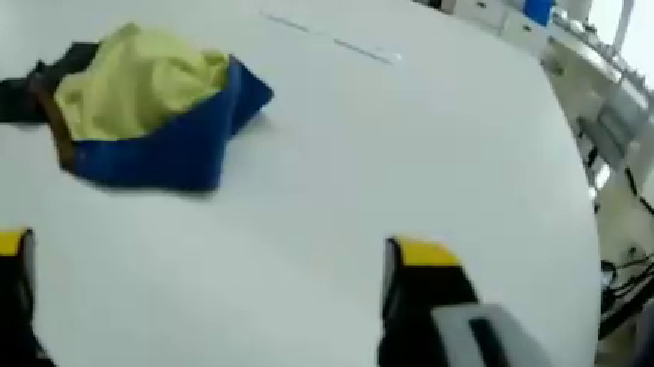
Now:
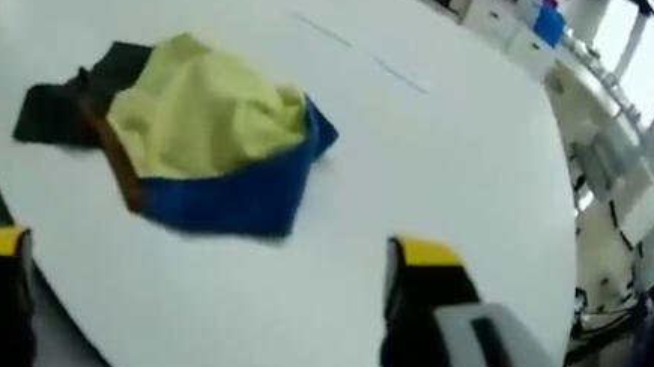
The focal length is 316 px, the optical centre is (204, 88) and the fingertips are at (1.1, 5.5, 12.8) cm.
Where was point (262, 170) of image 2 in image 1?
[183, 123]
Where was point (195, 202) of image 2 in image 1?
[122, 159]
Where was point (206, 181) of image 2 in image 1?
[135, 140]
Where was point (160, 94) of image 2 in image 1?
[97, 69]
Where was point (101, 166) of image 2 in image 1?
[45, 137]
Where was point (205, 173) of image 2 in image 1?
[133, 133]
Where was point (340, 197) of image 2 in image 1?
[282, 155]
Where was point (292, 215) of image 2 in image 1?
[217, 168]
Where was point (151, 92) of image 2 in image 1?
[92, 70]
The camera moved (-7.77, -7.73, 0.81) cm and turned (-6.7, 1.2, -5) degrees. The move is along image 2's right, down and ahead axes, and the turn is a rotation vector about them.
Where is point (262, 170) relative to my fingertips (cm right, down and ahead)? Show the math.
Match in image 1: (183, 123)
Lens distortion: small
With the camera's turn undone = (183, 123) rotated by (6.7, -1.2, 5) degrees = (175, 84)
Disparity in x = 175 − 262 = -87 px
Pixels from centre = 175 − 204 = -29 px
Depth = (focal length × move right − pixels from centre × move ahead) / disparity = (316 × (-7.77) − (-29) × 0.81) / (-87) = (-2455.32 − (-23.49)) / (-87) = -2431.83 / (-87) = 28.0 cm
Right of the camera ≈ 5.3 cm
Down from the camera ≈ 7.6 cm
Offset = (right, down, depth) − fingertips = (5.3, 7.6, 28.0) − (1.1, 5.5, 12.8) = (4.2, 2.1, 15.2) cm
If I closed now, would that point be between the fingertips? no
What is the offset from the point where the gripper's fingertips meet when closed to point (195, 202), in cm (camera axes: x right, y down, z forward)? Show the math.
Match in image 1: (122, 159)
Lens distortion: small
With the camera's turn undone = (122, 159) rotated by (6.7, -1.2, 5) degrees = (112, 114)
Disparity in y = 114 − 202 = -88 px
Pixels from centre = 114 − 88 = 26 px
Depth = (focal length × move down − pixels from centre × move ahead) / disparity = (316 × (-7.73) − 26 × 0.81) / (-88) = (-2442.68 − 21.06) / (-88) = -2463.74 / (-88) = 28.0 cm
Right of the camera ≈ -0.8 cm
Down from the camera ≈ 10.6 cm
Offset = (right, down, depth) − fingertips = (-0.8, 10.6, 28.0) − (1.1, 5.5, 12.8) = (-1.9, 5.1, 15.2) cm
If I closed now, would that point be between the fingertips? no
